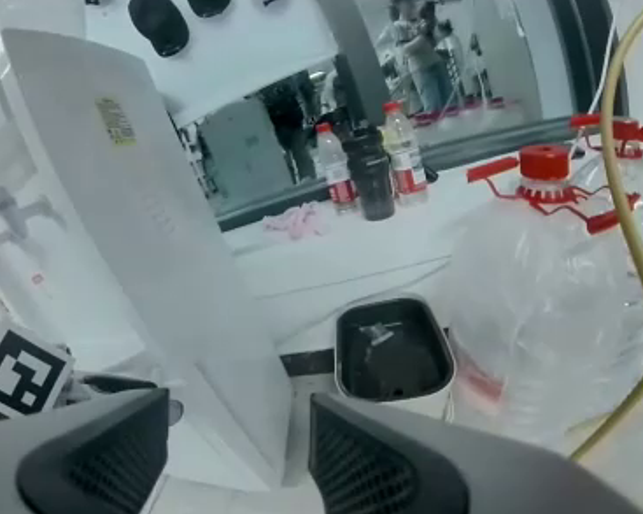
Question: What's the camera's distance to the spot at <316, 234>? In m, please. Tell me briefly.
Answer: About 0.637 m from the camera.

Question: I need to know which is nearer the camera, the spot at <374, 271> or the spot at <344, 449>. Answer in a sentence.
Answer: The spot at <344, 449> is closest.

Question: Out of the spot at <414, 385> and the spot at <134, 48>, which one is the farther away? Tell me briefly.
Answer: Farther: the spot at <134, 48>

